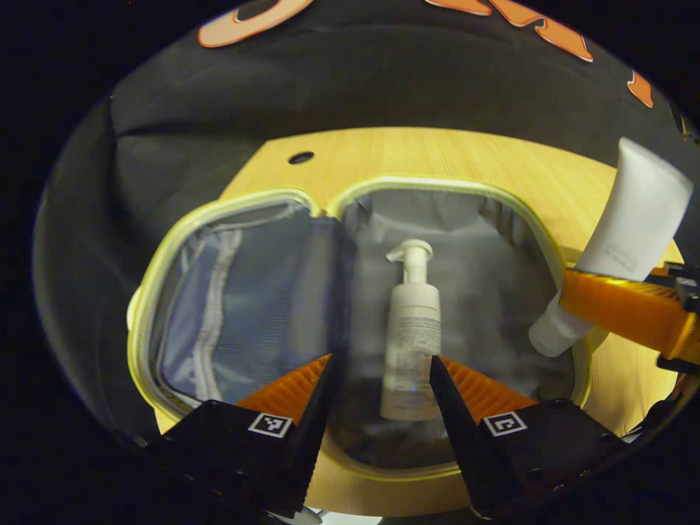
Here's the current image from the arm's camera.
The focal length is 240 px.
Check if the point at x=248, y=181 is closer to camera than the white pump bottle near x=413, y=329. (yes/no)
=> no
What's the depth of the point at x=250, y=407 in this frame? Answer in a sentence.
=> Along the camera's viewing axis, the point at x=250, y=407 is 8.3 centimetres out.
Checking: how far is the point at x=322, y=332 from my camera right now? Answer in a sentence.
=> The point at x=322, y=332 is at a depth of 17.9 centimetres.
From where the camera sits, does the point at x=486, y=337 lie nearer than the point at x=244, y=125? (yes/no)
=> yes
